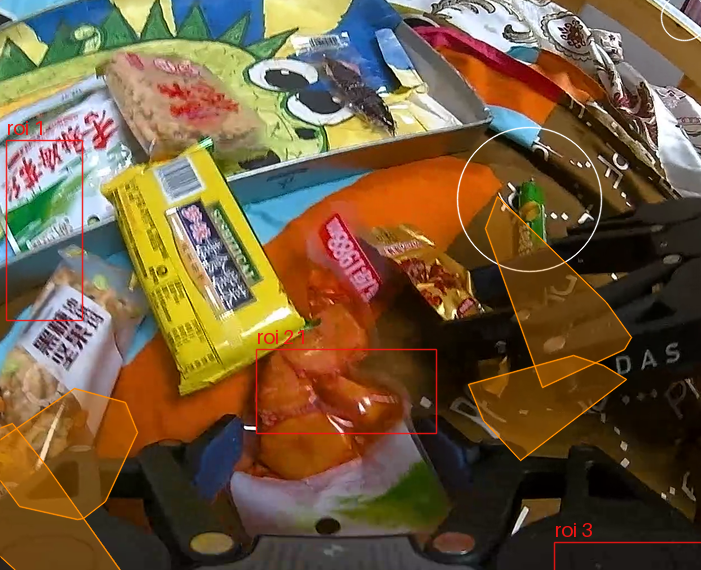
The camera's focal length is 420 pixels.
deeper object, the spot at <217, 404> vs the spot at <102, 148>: spot at <102, 148>
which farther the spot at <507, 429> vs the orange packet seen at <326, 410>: spot at <507, 429>
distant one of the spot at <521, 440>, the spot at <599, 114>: spot at <599, 114>
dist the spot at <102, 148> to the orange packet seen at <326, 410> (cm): 18.4
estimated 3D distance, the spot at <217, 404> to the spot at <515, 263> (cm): 15.6
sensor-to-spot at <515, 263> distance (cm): 19.8
